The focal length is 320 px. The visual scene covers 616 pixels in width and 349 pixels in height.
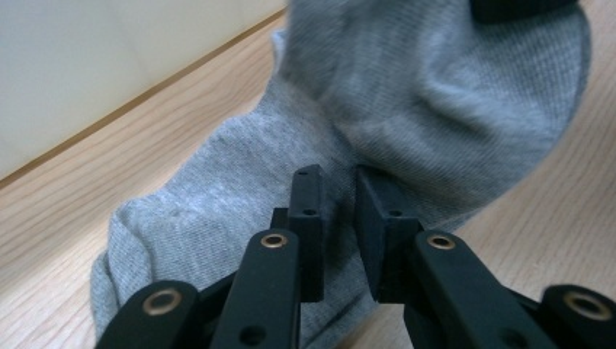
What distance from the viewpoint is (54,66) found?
0.11 metres

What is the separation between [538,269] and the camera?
0.342 ft

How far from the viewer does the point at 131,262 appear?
0.295ft

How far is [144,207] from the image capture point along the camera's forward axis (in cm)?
10.0

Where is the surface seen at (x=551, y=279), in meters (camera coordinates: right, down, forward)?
(0.080, 0.035, 0.102)

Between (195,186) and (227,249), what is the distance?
0.090 feet

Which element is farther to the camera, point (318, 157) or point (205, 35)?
point (205, 35)

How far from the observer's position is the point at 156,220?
0.10 metres

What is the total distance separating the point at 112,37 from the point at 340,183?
0.340 ft

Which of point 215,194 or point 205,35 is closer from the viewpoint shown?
point 215,194

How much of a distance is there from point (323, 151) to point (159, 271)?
2.36 inches

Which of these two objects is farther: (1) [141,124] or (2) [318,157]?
(1) [141,124]

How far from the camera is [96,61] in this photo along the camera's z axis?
0.12 meters

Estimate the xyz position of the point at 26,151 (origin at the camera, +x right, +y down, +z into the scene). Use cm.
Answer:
(-10.8, -0.9, 12.1)

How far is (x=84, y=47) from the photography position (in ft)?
0.38

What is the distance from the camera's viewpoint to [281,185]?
99 millimetres

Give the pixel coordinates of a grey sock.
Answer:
(407, 109)

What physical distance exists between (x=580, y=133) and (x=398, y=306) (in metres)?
0.12
